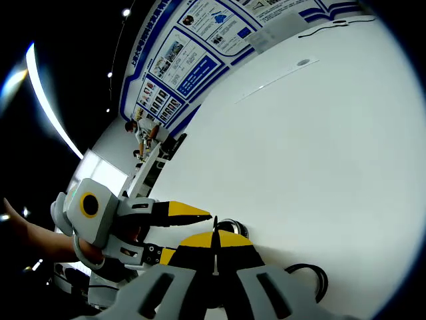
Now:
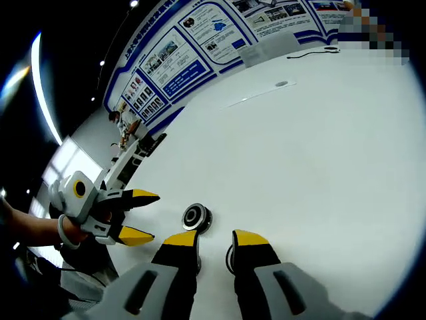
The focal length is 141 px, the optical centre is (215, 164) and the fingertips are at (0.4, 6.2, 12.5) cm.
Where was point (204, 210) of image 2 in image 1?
[237, 224]
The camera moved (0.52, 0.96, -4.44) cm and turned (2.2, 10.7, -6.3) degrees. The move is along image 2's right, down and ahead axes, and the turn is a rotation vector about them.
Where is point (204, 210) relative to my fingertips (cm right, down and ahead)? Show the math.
Match in image 1: (237, 224)
Lens distortion: too large to triangulate
Depth ≈ 17.8 cm
Right of the camera ≈ -1.4 cm
Down from the camera ≈ 6.0 cm
Offset = (right, down, depth) - fingertips = (-1.4, 6.0, 17.8) - (0.4, 6.2, 12.5) = (-1.8, -0.2, 5.3) cm
Would closing now pinch that exact spot? no
